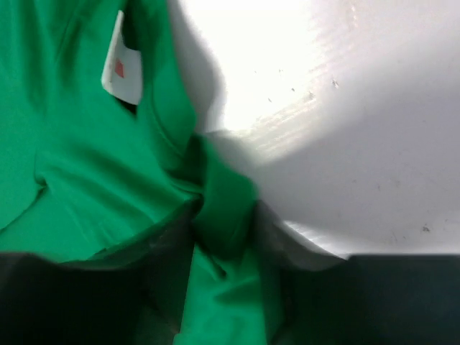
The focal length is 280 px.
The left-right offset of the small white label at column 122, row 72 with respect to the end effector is 48 millimetres to the left.
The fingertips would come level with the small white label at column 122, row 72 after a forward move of 38 millimetres.
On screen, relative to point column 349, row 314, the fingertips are higher.
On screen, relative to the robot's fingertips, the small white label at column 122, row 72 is higher.
